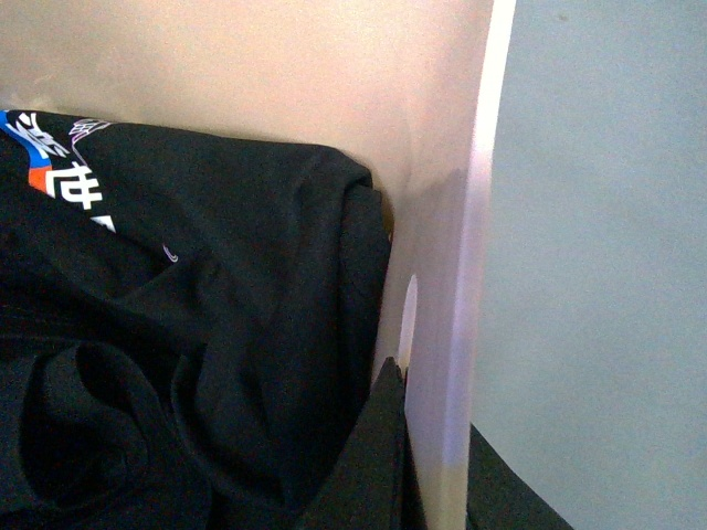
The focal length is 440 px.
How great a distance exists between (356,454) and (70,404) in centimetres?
17.9

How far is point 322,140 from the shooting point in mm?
203

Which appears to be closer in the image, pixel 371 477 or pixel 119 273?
pixel 371 477

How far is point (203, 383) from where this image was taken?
0.19 m

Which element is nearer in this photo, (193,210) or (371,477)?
(371,477)

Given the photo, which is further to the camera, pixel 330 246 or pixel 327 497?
pixel 330 246

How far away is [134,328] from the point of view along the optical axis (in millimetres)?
227

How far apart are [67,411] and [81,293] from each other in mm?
66

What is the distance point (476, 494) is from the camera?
0.205 feet

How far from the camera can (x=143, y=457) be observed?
0.20 m

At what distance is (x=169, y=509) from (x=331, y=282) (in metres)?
0.13

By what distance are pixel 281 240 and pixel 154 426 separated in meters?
0.10

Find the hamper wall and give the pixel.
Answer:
(471,254)

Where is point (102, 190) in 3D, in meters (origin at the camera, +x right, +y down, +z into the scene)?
(-0.132, -0.042, 0.229)

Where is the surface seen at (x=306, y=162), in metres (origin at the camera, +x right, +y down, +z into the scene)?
(-0.021, -0.047, 0.193)

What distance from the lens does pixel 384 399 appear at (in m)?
0.08

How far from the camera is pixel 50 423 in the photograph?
7.53 inches

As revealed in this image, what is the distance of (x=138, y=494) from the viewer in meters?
0.20
